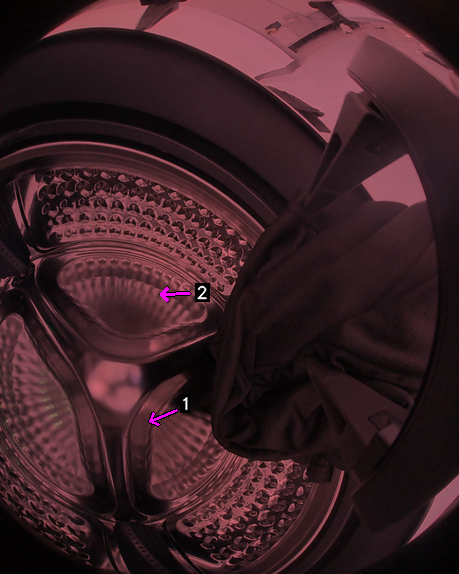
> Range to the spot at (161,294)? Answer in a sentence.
The camera sees the spot at (161,294) at a depth of 11.8 in.
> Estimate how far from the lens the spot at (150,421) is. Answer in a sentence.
Looking through the camera, the spot at (150,421) is about 6.3 in away.
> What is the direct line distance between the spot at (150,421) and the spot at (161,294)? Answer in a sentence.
From the spot at (150,421) to the spot at (161,294) it is 8.8 in.
